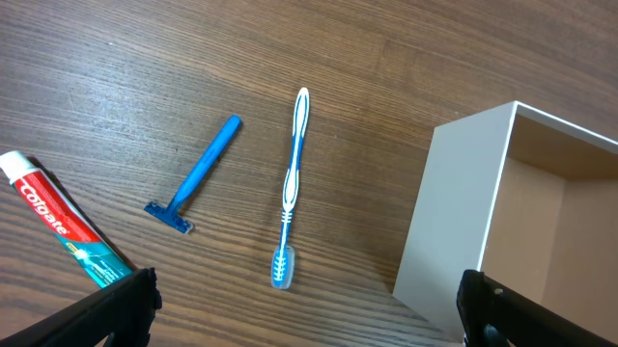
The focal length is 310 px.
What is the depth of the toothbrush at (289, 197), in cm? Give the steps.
Physical size ≈ 18.3 cm
Edge pixels: (280, 288), (300, 90)
Apparent size = √((300 - 280)² + (288 - 90)²) = 199 px
Distance from the camera = focal length · physical size / apparent size = 310 · 18.3 / 199 = 28.5 cm
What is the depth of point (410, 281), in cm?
29.0
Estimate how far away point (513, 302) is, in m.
0.071
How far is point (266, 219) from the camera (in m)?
0.294
